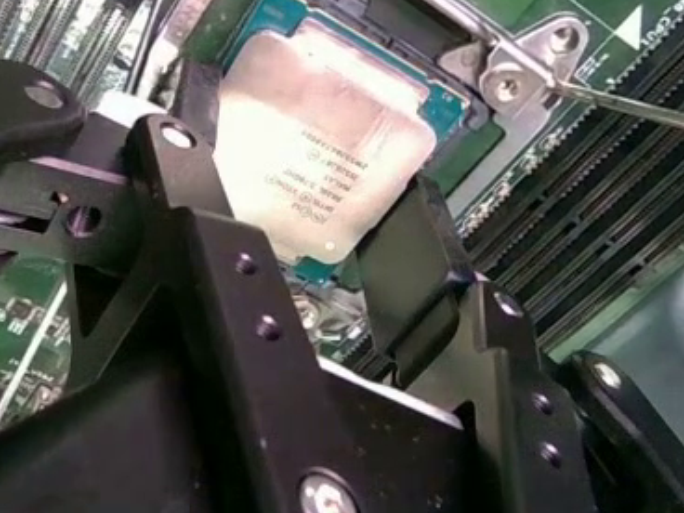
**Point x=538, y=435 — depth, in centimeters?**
9.4 cm, roughly.

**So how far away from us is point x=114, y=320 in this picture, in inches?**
Roughly 3.9 in.

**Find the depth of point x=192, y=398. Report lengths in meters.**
0.076 m.

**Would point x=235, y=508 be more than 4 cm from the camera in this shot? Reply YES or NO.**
YES

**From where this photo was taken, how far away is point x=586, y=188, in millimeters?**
Roughly 166 mm.

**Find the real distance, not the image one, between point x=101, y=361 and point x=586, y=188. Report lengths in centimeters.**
Straight line: 11.3 cm.

